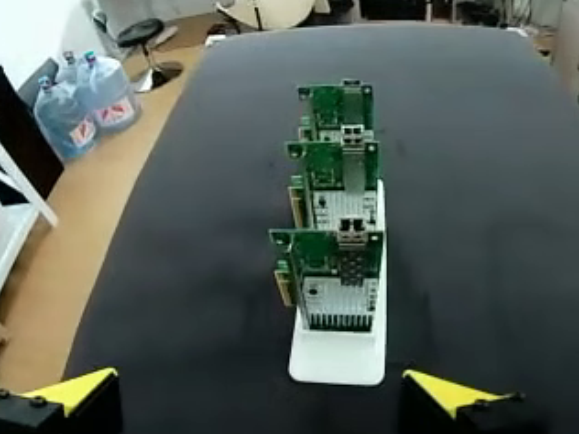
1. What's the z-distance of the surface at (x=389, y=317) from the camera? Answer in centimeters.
Roughly 32.9 centimeters
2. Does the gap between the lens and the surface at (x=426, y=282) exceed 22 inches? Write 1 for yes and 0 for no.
0
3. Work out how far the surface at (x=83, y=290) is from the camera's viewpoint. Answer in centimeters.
Roughly 131.2 centimeters
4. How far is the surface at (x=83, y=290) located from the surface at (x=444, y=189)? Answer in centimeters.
Roughly 135.4 centimeters
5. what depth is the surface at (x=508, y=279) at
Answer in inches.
Roughly 13.1 inches
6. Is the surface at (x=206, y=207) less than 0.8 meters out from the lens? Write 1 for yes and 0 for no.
1
